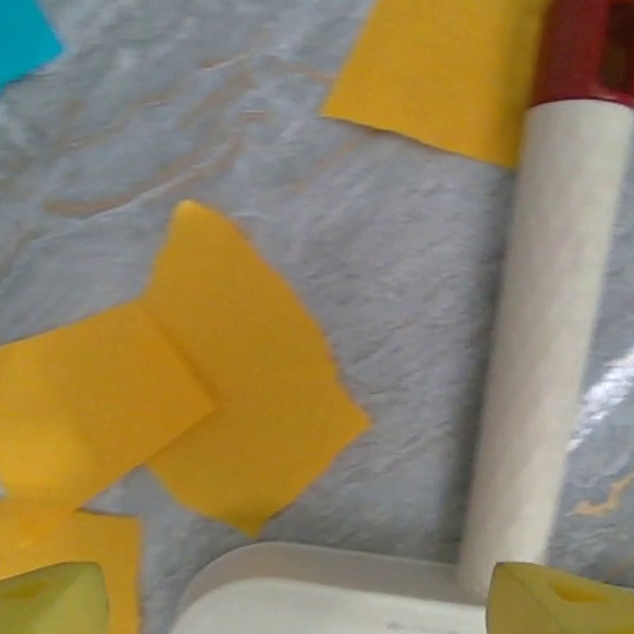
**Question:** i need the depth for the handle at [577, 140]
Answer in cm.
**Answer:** The handle at [577, 140] appears at a camera distance of 13.3 centimetres.

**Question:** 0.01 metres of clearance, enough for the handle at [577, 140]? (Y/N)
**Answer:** N

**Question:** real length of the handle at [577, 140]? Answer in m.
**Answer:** The actual length of the handle at [577, 140] is close to 0.115 metres.

